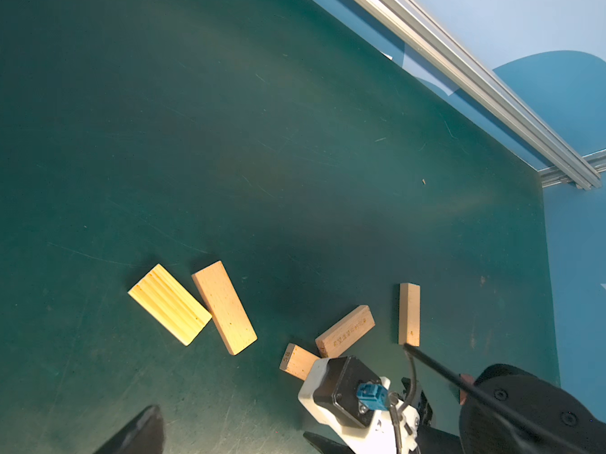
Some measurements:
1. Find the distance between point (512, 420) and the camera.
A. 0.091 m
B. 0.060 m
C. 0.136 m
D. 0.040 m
C.
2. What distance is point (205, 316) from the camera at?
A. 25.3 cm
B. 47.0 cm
A.
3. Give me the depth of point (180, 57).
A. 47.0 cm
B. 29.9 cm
B.
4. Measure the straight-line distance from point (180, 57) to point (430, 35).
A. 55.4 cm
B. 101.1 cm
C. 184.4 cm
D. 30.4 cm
D.
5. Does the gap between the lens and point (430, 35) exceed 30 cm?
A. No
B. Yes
B.
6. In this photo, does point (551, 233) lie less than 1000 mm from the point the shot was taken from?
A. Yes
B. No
A.
